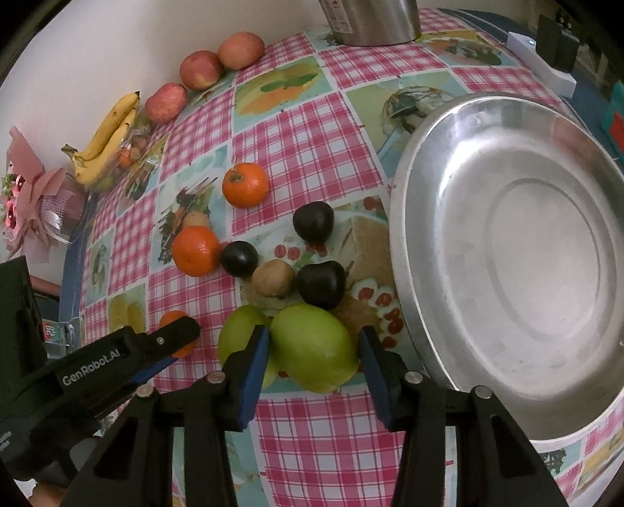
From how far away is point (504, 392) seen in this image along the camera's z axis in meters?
0.086

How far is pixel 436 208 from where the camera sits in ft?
0.430

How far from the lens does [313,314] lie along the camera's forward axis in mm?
117

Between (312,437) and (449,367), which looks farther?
(312,437)

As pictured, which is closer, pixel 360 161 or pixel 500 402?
pixel 500 402

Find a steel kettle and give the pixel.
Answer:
[372, 15]

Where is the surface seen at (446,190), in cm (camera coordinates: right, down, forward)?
(8.5, -4.1, 13.3)

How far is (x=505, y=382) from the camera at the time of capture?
0.091 metres

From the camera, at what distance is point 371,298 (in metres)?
0.138

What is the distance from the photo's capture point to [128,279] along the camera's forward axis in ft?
0.773

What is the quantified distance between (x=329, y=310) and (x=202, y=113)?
31.6 centimetres

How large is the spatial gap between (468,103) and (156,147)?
1.355 ft

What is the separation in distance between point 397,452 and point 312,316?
0.329 feet

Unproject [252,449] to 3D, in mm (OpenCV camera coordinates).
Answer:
(-43, 139, 128)

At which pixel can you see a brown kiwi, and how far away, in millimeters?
(273, 277), 142 millimeters

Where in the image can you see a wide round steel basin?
(407, 219)

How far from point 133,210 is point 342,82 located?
1.037 ft

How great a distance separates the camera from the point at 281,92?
22.7cm

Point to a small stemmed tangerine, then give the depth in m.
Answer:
(246, 183), 0.164 m

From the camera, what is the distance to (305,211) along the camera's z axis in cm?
14.9

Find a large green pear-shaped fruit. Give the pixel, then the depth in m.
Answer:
(315, 348), 0.106 m

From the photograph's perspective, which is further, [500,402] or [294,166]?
[294,166]
